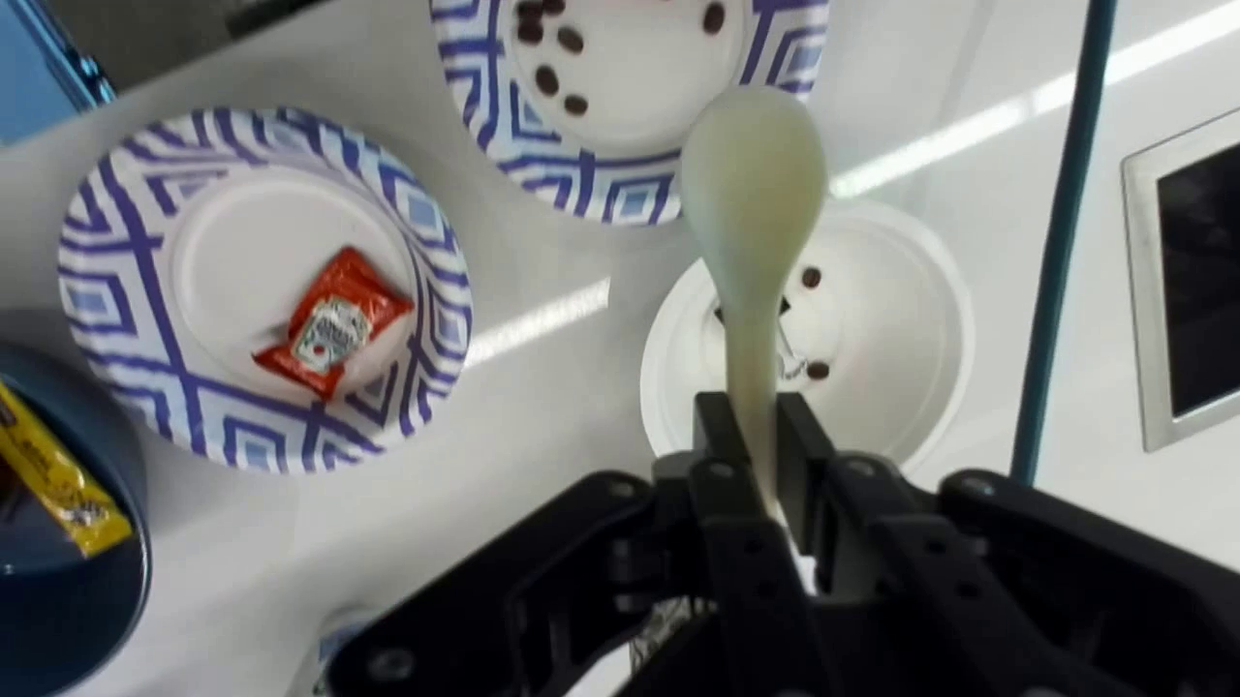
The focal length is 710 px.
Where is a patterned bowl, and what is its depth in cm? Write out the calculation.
Pixel: (115, 300)
Opposite edges: (262, 111), (269, 472)
Apparent span = √((269 - 262)² + (472 - 111)²) = 361 px
Physical span ≈ 14.9 cm
Depth = focal length × physical span / apparent span = 710 × 14.9 / 361 = 29.3 cm
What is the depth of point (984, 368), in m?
0.381
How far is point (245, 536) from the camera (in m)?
0.356
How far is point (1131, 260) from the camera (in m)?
0.367
